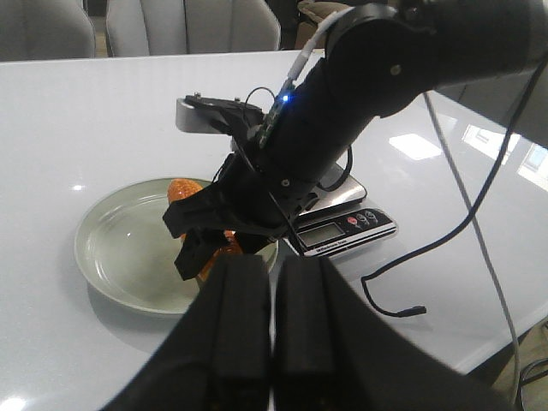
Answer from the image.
Please report the distance between the lens and the spot at pixel (363,208). around 523 millimetres
depth check: the spot at pixel (245,55) vs the spot at pixel (355,384), which is farther the spot at pixel (245,55)
From this vantage point, how far off is the spot at pixel (234,273)? around 97 millimetres
What's the as-the-crow-flies distance from the spot at pixel (324,23) to the spot at pixel (530,271)? around 420 millimetres
Estimate the camera's range to the spot at pixel (530,271). around 512 millimetres
Please verify whether the lens is less than 100 millimetres from the spot at pixel (324,23). no
How much distance separates the camera from the spot at pixel (205,249)? around 341 millimetres
